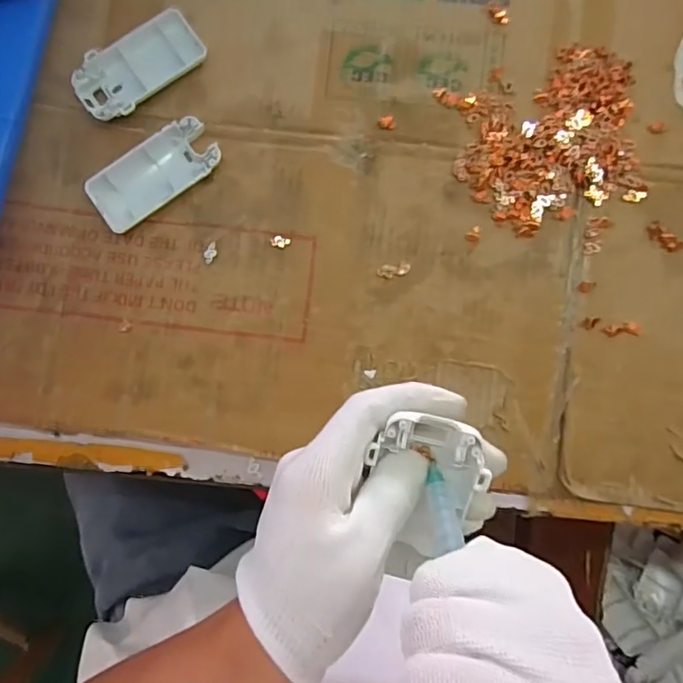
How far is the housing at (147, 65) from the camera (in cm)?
40.8
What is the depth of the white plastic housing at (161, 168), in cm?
40.0
